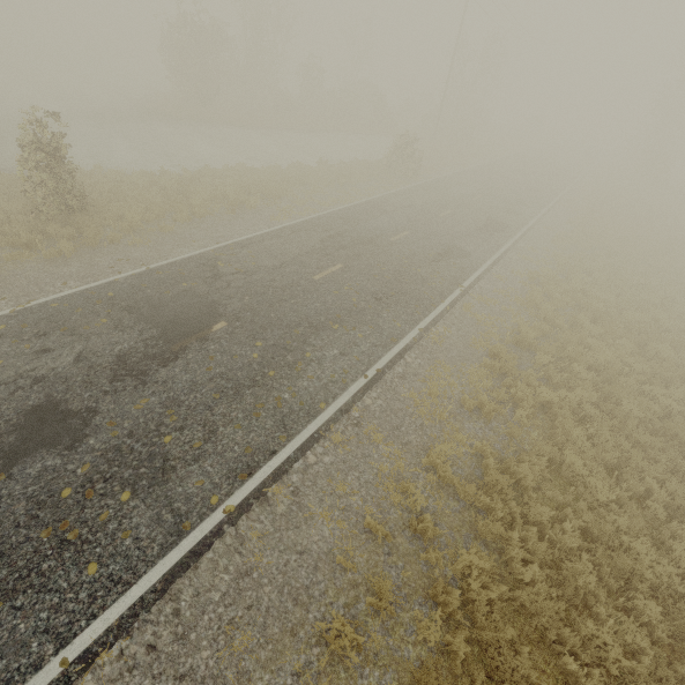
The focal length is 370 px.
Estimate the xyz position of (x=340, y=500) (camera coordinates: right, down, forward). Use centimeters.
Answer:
(-5, 280, 660)

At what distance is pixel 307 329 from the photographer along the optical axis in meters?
9.76

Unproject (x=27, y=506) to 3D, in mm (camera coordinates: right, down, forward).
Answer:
(-4615, 2394, 5404)

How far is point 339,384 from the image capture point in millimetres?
8554

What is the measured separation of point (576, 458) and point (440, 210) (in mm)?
15027

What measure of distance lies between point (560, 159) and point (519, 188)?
20.8m

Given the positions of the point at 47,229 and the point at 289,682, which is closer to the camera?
the point at 289,682

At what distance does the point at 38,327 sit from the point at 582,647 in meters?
11.8

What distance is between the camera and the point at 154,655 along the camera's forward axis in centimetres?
464

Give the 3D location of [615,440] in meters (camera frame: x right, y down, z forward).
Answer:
(6.49, 2.33, 8.90)

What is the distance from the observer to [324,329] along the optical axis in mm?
9906

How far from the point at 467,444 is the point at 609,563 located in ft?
9.65

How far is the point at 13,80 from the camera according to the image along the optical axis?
28999 millimetres

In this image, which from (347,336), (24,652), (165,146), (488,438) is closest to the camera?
(24,652)

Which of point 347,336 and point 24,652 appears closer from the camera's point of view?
point 24,652

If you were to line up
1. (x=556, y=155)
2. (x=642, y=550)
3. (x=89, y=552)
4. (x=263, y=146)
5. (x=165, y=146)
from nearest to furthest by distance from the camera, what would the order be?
(x=89, y=552), (x=642, y=550), (x=165, y=146), (x=263, y=146), (x=556, y=155)

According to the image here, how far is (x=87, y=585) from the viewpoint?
489 cm

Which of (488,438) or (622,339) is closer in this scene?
(488,438)

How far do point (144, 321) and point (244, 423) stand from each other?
390cm

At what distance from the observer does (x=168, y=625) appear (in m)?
4.87

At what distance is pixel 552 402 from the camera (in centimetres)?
948

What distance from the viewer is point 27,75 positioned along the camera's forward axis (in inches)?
1237

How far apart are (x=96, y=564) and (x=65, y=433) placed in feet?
7.88
